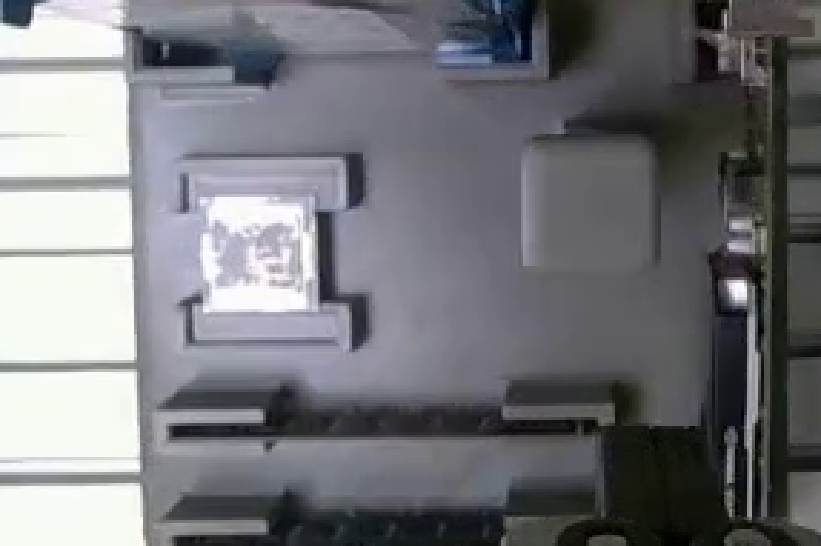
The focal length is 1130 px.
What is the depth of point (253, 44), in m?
0.322
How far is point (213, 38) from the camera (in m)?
0.307
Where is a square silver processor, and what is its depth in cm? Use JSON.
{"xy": [261, 252], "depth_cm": 35.7}
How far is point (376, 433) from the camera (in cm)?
36.6
